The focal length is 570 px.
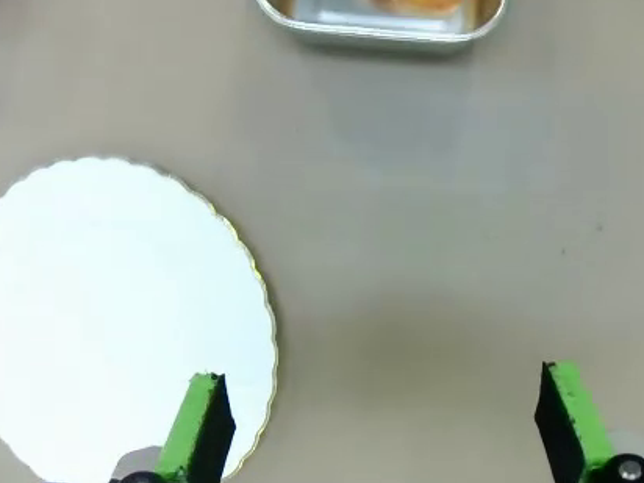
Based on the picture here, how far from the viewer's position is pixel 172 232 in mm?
312

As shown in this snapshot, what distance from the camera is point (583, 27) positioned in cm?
29.7

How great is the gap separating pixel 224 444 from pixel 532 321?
0.753 ft

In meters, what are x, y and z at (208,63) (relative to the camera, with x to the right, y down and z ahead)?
(-0.068, -0.105, 0.319)

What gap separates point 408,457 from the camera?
0.32m

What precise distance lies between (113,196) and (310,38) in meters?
0.14

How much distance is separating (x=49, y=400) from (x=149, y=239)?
0.431 feet

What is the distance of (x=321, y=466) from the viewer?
323 mm

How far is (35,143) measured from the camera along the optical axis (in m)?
0.33

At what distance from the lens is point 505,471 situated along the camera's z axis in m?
0.31

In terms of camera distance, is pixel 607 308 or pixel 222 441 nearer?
pixel 222 441

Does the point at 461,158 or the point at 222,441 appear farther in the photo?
the point at 461,158

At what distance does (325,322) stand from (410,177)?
0.10 m

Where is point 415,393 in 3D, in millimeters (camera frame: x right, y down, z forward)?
(53, 88, 316)

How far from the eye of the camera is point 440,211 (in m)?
0.31

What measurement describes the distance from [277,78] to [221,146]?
51 mm

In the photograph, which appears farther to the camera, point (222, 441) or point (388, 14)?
point (388, 14)

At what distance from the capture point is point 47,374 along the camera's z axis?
1.080 feet

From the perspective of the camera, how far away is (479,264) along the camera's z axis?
30.9 cm

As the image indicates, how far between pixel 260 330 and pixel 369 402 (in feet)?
0.25

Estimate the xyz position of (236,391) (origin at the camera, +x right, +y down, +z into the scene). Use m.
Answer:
(-0.049, 0.085, 0.312)
